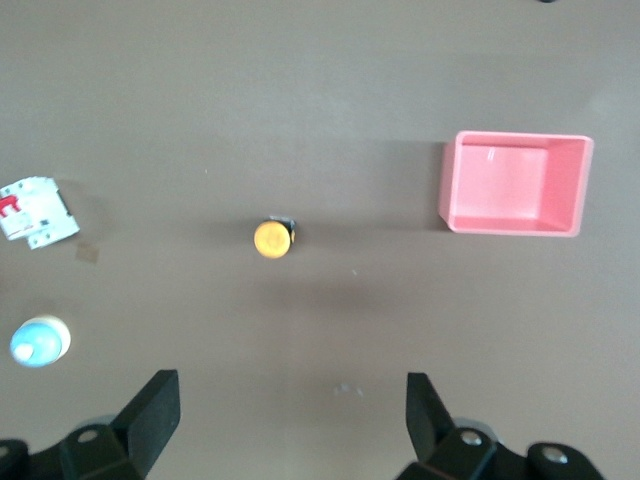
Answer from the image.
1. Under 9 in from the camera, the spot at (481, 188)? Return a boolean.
False
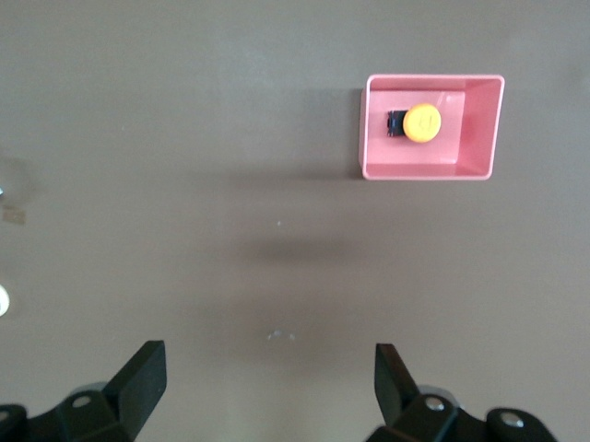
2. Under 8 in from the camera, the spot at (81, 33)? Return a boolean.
False
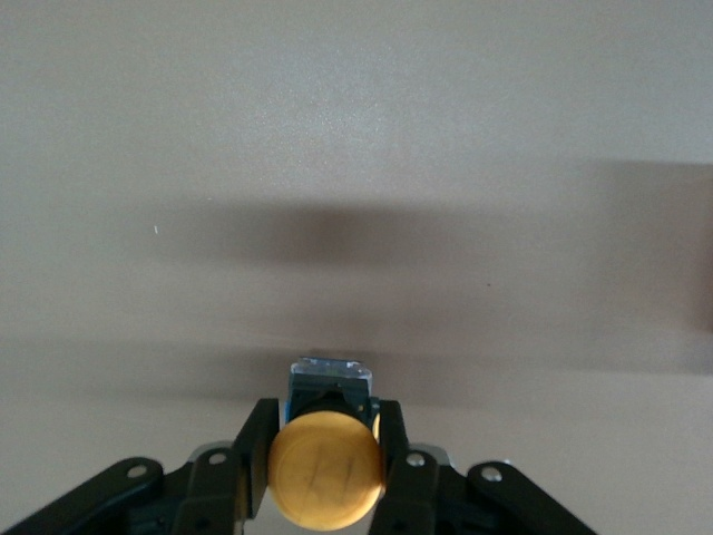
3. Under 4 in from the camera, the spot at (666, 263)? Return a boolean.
False
